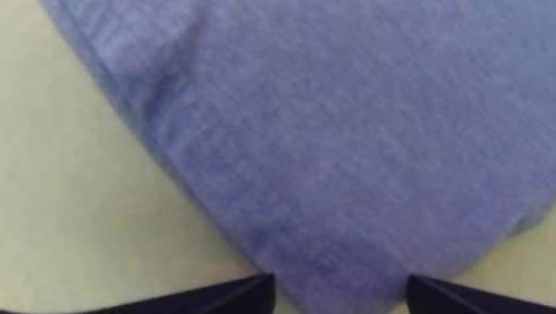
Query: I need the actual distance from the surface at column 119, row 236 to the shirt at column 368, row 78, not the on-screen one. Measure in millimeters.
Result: About 107mm, straight-line.
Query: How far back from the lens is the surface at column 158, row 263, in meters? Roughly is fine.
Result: About 0.13m.
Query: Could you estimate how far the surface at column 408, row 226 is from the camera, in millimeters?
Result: 126mm.
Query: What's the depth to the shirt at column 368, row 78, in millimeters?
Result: It's about 133mm away.
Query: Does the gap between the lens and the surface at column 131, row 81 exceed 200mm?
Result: no
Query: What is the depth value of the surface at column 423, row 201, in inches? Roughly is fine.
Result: 5in, roughly.
